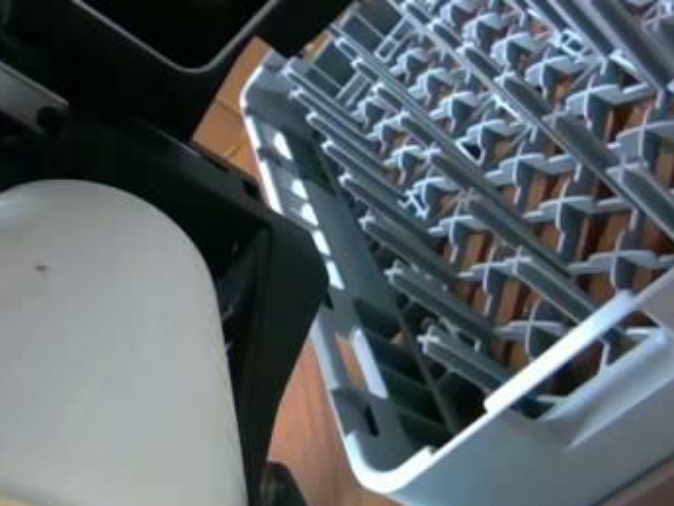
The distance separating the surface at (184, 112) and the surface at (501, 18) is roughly 43.5 cm.
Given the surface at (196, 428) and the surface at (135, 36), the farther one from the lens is the surface at (135, 36).
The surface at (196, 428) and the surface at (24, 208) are 5.4 cm apart.
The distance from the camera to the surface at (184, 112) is 14.1 cm.
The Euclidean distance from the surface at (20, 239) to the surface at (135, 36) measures 5.5 cm.
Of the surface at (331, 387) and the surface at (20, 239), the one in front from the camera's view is the surface at (20, 239).
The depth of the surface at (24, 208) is 10.2 cm.
